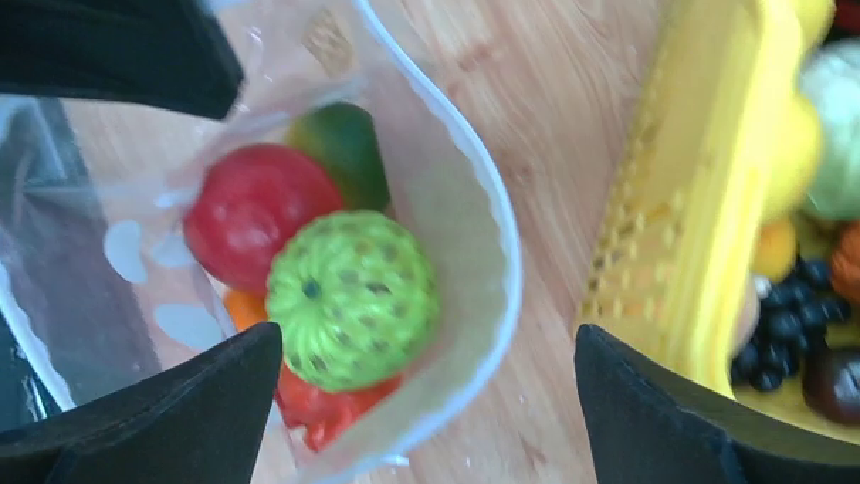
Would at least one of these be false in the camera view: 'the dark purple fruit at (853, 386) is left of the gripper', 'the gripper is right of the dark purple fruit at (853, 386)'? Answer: Yes
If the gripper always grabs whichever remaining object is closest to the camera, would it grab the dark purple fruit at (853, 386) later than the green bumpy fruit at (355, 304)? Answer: Yes
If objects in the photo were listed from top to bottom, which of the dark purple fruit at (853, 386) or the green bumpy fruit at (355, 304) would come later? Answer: The dark purple fruit
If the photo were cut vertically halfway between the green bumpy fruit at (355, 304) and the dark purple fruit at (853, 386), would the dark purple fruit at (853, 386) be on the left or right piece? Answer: Right
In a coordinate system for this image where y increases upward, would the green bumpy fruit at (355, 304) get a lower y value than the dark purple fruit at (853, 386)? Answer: No
